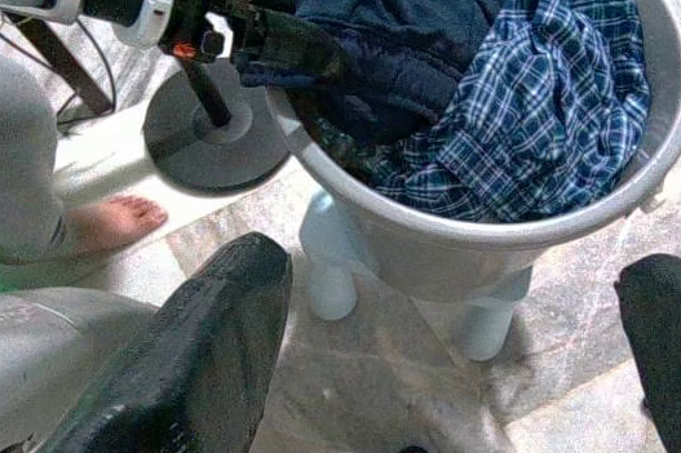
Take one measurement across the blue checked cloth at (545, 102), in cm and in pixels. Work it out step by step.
Real span ≈ 14.8 cm
Edge pixels: (475, 59), (630, 156)
Span in pixels = √((630 − 475)² + (156 − 59)²) = 183 px
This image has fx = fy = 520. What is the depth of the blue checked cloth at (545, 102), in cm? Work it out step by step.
Distance = focal length × real span ÷ span in pixels = 520 × 14.8 ÷ 183 = 42.1 cm
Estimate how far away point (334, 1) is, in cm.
36.0
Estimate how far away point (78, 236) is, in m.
0.896
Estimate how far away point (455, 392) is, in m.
0.872
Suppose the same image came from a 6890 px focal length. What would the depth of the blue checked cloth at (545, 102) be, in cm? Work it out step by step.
Distance = focal length × real span ÷ span in pixels = 6890 × 14.8 ÷ 183 = 557.2 cm
